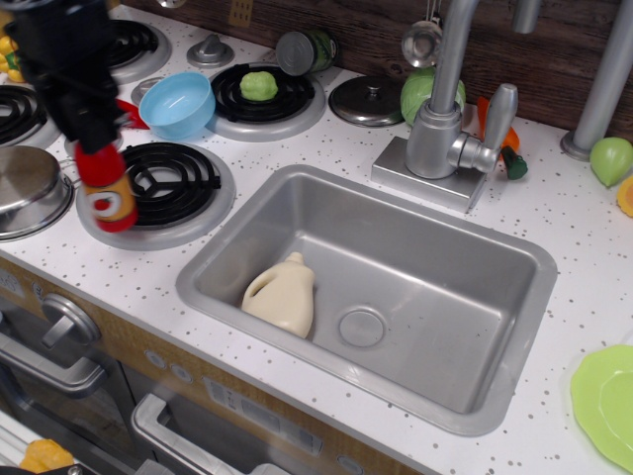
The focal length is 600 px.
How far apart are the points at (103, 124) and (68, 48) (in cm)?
5.8
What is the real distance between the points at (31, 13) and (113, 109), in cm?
6.4
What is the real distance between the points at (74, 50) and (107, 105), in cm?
3.5
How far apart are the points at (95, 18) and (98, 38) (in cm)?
1.2
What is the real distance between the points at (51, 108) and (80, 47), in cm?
5.5
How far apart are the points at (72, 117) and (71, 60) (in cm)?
3.4
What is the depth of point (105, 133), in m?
0.397
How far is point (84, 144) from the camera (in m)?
0.387
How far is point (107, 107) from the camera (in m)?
0.358
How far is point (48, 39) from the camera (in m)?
0.332
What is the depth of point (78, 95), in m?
0.358
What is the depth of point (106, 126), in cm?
39.5
